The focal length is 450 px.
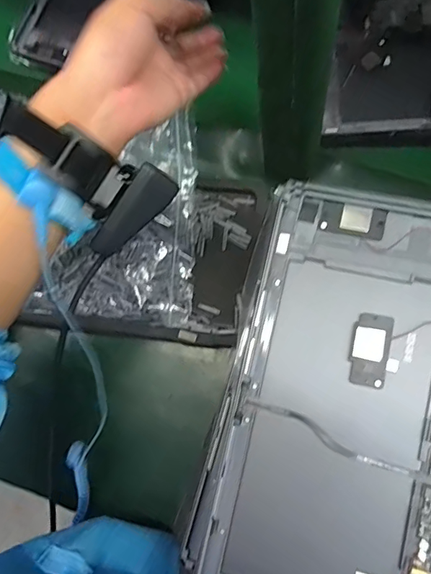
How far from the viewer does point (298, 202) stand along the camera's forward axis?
0.265m

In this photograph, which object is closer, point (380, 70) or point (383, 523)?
point (383, 523)

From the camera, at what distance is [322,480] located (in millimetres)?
236

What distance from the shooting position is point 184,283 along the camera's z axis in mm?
416

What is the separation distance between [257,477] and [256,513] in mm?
19

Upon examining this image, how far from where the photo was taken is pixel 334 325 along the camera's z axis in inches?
9.96

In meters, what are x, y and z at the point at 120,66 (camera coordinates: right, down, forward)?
(-0.056, -0.132, 0.278)

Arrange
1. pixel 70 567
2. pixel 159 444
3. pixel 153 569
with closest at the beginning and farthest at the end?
1. pixel 70 567
2. pixel 153 569
3. pixel 159 444

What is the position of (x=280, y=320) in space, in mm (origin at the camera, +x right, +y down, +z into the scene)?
(39, 20, 257)

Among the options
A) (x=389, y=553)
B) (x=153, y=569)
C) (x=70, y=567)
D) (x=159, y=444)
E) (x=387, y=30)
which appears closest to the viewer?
(x=389, y=553)

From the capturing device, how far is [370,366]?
23.9 cm

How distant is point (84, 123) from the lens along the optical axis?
27.5cm

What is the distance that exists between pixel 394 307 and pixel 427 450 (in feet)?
0.259

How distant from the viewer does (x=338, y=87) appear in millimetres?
430

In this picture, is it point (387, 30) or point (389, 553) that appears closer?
point (389, 553)

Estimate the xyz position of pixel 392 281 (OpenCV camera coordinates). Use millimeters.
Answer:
(102, -3, 250)

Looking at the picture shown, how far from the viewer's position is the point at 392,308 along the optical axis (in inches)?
9.72

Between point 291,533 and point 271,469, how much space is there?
1.36 inches

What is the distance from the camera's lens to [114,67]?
27.6cm

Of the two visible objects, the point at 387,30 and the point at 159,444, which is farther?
the point at 387,30

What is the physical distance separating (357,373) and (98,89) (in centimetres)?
22.3

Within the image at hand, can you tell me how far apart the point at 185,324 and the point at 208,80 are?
0.664 ft

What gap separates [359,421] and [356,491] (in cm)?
3.7
